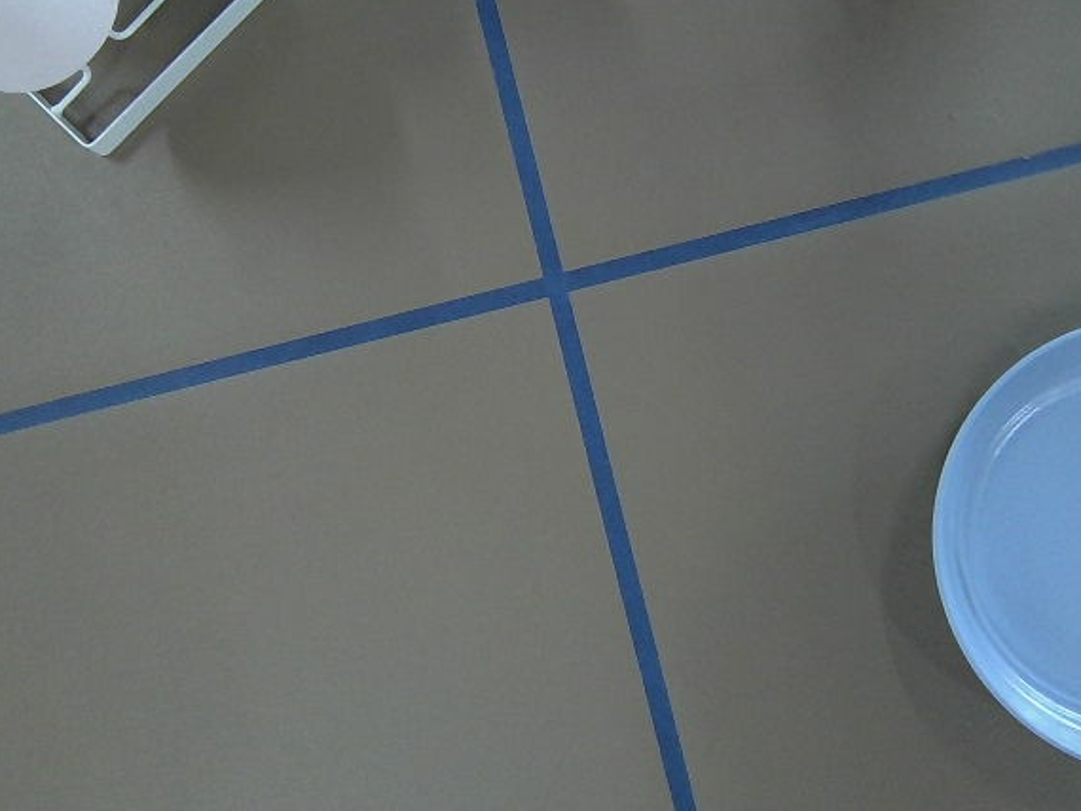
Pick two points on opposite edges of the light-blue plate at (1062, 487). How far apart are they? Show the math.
Real span ≈ 18.1 cm
Opposite edges: (1060, 338), (1060, 747)
Span in the image = 747 - 338 = 409 px
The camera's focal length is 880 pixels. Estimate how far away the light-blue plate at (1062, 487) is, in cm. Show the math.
Depth = focal length * real span / span in the image = 880 * 18.1 / 409 = 38.9 cm
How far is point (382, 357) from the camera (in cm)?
42.4
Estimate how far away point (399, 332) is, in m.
0.425
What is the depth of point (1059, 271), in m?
0.415
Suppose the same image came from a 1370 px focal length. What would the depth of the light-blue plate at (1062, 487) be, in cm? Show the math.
Depth = focal length * real span / span in the image = 1370 * 18.1 / 409 = 60.6 cm
